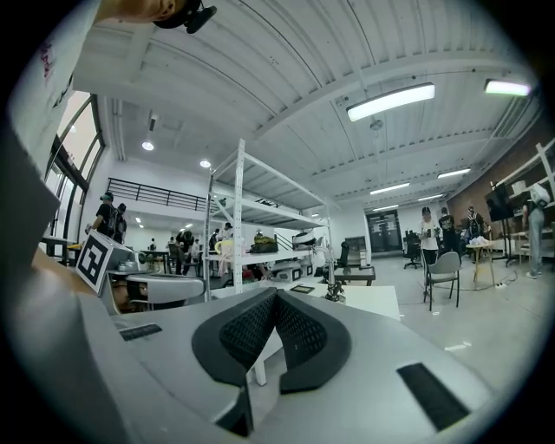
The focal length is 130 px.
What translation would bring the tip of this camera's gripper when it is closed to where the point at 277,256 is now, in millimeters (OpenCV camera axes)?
(5, 244, 984)

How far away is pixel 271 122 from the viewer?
1.60 meters

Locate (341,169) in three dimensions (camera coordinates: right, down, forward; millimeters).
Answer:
(1508, -1226, 2783)

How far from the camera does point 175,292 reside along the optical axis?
0.13 meters

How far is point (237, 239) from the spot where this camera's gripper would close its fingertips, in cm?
76.4

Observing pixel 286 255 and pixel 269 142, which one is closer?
pixel 286 255

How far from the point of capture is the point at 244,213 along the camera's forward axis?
128.2 centimetres

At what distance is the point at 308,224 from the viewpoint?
1.89 metres

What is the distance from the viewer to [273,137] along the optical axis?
201.7cm

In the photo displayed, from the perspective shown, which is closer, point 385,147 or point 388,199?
point 385,147

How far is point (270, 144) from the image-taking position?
218.7 cm

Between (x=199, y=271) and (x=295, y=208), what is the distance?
2.96 meters

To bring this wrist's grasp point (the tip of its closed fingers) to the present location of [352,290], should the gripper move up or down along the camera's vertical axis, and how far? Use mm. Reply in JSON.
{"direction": "down", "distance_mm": 433}

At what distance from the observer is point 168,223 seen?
17.270 feet

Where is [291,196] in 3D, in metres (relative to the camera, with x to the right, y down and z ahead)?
(0.223, -0.385, 1.976)

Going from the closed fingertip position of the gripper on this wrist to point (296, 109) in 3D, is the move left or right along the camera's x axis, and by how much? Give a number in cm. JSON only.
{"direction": "right", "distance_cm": 24.3}

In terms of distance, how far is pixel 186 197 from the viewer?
18.414 ft

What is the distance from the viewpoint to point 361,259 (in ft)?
15.12

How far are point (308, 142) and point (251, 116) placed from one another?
1.10 meters

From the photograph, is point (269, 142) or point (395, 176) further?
point (395, 176)

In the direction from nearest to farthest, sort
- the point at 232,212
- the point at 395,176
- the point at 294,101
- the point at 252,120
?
1. the point at 232,212
2. the point at 294,101
3. the point at 252,120
4. the point at 395,176

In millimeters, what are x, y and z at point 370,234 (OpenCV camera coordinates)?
(4215, 593, 5151)

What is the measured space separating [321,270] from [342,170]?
7.621 ft

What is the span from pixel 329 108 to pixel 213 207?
6.637ft

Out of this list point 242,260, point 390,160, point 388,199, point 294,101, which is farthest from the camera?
point 388,199

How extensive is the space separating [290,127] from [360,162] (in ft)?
5.84

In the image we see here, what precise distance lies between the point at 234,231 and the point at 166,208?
6323 millimetres
